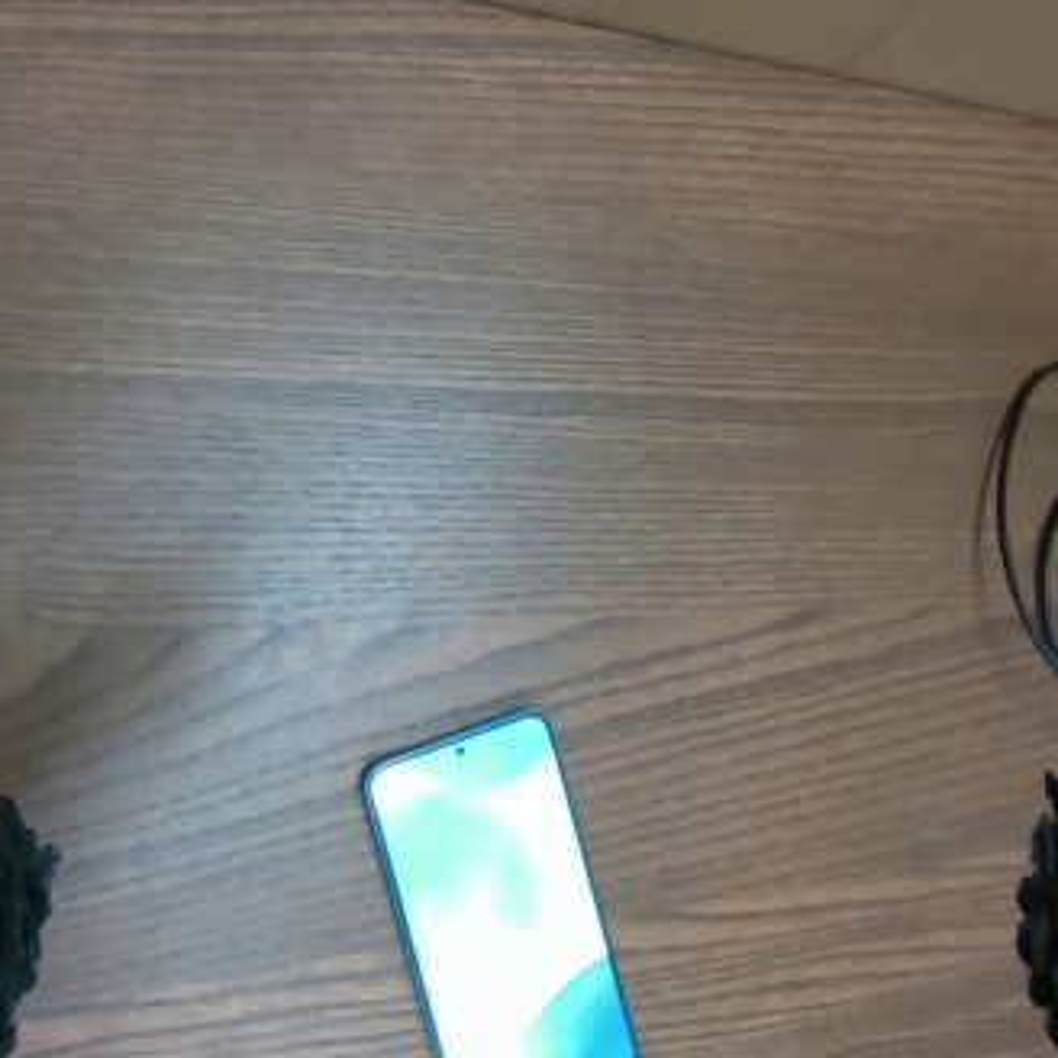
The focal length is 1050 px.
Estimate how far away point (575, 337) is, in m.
0.440
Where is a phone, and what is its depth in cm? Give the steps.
Position in the image: (466, 798)
Opposite edges: (404, 931), (588, 881)
Size in pixels = √((588 - 404)² + (931 - 881)²) = 191 px
Real size ≈ 7.2 cm
Depth = focal length × real size / size in pixels = 1050 × 7.2 / 191 = 39.6 cm
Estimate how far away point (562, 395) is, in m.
0.435
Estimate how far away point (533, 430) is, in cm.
42.8
